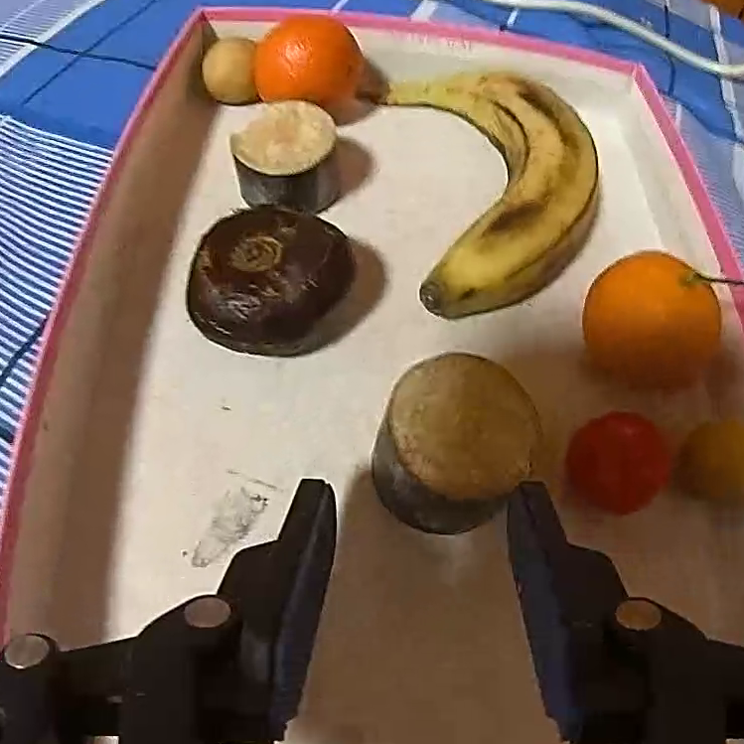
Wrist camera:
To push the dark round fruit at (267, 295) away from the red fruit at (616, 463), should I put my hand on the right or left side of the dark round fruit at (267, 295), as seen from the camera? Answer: right
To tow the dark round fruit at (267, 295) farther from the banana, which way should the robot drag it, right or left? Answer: left
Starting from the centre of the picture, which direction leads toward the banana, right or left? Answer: right
